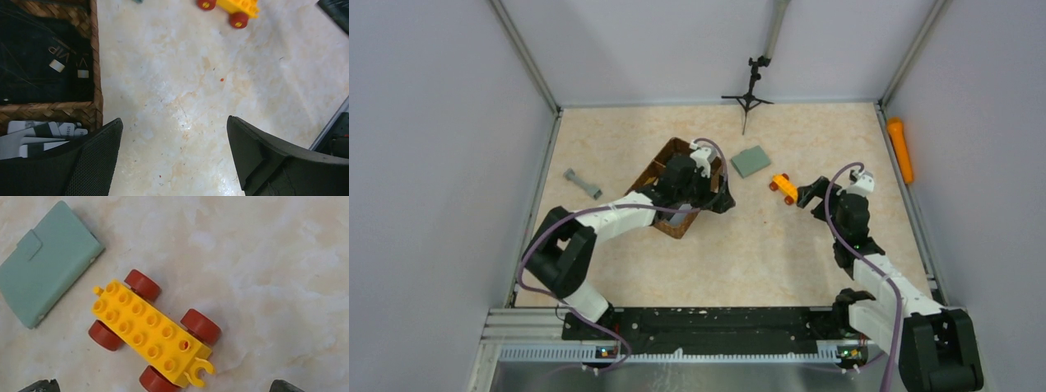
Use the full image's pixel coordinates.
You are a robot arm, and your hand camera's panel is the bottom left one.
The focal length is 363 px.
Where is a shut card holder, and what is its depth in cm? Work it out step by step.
Pixel: (47, 261)
Edge pixels: (9, 305), (82, 222)
Apparent span = sqrt((82 - 9)^2 + (305 - 222)^2) = 111 px
Physical span: about 10.5 cm
Depth = focal length * physical span / apparent span = 363 * 10.5 / 111 = 34.3 cm
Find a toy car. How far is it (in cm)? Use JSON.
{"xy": [155, 333], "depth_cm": 24.6}
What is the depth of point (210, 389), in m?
0.247
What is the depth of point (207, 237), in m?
0.284
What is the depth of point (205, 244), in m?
0.283
